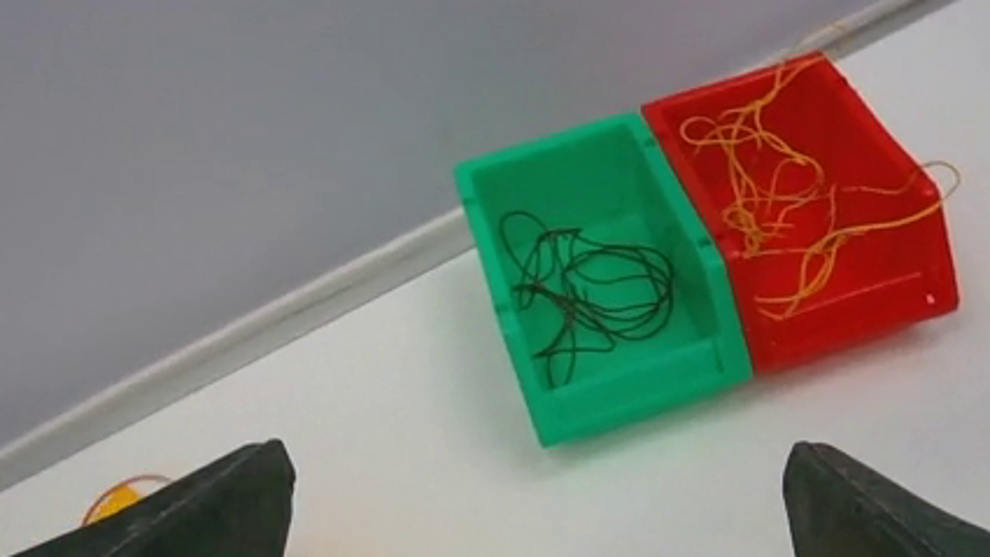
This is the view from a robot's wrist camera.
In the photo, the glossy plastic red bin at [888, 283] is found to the right of the gripper.
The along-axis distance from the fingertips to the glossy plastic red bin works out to 0.26 meters.
